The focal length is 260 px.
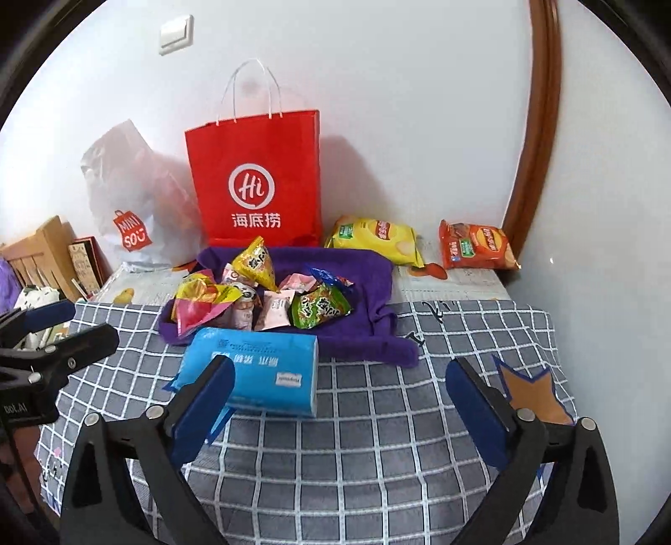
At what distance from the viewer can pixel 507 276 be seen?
59.9 centimetres

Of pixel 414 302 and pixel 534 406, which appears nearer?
pixel 534 406

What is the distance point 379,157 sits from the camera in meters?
0.480

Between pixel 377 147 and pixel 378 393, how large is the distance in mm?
448

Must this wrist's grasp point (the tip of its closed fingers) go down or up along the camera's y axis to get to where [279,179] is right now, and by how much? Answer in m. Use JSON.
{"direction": "up", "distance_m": 0.208}

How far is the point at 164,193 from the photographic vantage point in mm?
381

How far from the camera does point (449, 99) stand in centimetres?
38.8

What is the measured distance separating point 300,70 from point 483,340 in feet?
1.893

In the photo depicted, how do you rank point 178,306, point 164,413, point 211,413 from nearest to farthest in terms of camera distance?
1. point 164,413
2. point 211,413
3. point 178,306

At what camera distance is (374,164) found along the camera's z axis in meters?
0.489

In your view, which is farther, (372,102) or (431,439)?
(372,102)

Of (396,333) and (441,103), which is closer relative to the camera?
(396,333)

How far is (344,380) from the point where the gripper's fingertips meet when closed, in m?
0.196

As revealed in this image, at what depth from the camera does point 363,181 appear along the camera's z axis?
0.513 m

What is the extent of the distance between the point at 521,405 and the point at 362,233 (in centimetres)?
40.4

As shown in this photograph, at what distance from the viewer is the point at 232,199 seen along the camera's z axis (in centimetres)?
40.9

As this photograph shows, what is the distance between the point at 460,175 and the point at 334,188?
28.4 cm

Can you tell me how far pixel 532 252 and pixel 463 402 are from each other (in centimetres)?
59.1

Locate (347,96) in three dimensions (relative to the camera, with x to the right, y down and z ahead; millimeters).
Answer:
(13, -361, 398)

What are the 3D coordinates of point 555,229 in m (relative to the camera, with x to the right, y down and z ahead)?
(0.466, -0.121, 0.408)

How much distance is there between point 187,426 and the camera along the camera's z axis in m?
0.063

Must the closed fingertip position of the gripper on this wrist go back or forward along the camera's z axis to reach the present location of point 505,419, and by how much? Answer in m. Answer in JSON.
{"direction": "back", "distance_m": 0.068}

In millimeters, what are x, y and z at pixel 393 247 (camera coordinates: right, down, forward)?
(100, -72, 481)

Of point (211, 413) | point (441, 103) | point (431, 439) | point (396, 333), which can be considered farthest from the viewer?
point (441, 103)

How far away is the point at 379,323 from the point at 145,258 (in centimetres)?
48.4

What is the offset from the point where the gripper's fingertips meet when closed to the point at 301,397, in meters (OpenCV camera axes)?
(-0.039, 0.073, 0.105)

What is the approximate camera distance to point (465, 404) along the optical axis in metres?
0.087
